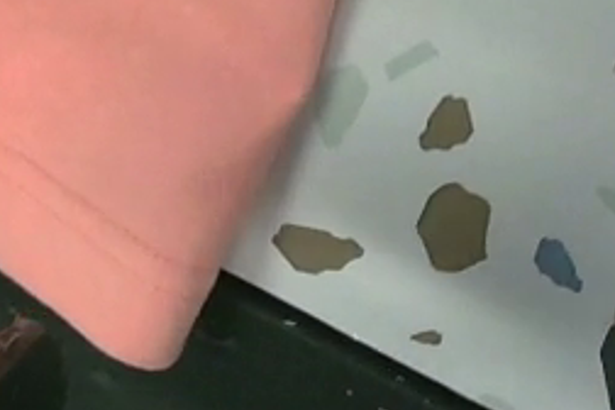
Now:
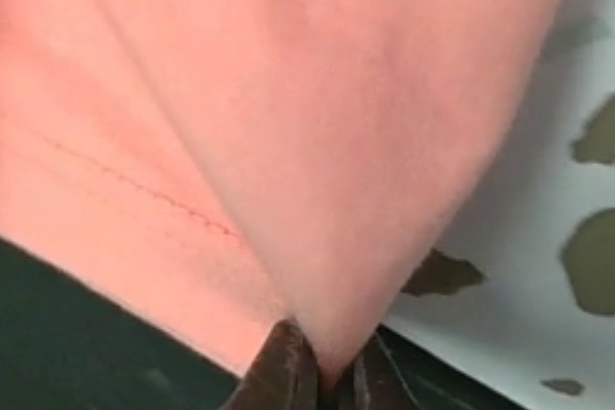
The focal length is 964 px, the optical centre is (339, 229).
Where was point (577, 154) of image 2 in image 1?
[423, 144]
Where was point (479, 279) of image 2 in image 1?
[361, 253]
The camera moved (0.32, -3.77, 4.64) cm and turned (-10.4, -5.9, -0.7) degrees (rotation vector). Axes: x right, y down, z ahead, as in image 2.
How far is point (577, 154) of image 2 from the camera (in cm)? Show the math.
Match in image 1: (423, 144)
Lens distortion: small
Without the rotation = (423, 144) rotated by (10.4, 5.9, 0.7) degrees = (531, -38)
Shift in y = -38 - 154 = -192 px
Pixels from centre = -38 - 229 = -267 px
Depth = (focal length * move down - pixels from centre * move ahead) / shift = (964 * (-3.77) - (-267) * 4.64) / (-192) = (-3634.28 - (-1238.88)) / (-192) = -2395.4 / (-192) = 12.5 cm
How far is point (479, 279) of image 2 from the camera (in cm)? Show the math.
Match in image 1: (361, 253)
Lens distortion: small
Without the rotation = (361, 253) rotated by (10.4, 5.9, 0.7) degrees = (463, 77)
Shift in y = 77 - 279 = -202 px
Pixels from centre = 77 - 229 = -152 px
Depth = (focal length * move down - pixels from centre * move ahead) / shift = (964 * (-3.77) - (-152) * 4.64) / (-202) = (-3634.28 - (-705.28)) / (-202) = -2929 / (-202) = 14.5 cm
